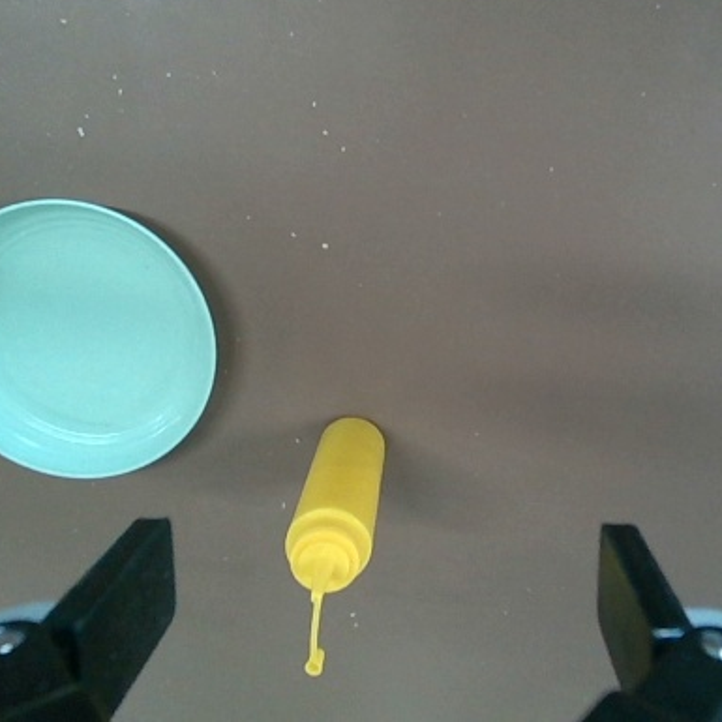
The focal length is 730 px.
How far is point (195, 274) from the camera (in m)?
0.51
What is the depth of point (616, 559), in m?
0.13
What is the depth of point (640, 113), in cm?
48.9
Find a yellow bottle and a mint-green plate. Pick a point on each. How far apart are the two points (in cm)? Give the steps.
Yellow bottle: pixel (330, 535), depth: about 38.9 cm
Mint-green plate: pixel (68, 329), depth: about 50.9 cm
Offset in the image plane: about 22.8 cm
Depth offset = 50.9 - 38.9 = 12.0 cm
Straight-line distance = sqrt(offset in the image plane^2 + depth offset^2) = sqrt(22.8^2 + 12.0^2) = 25.8 cm
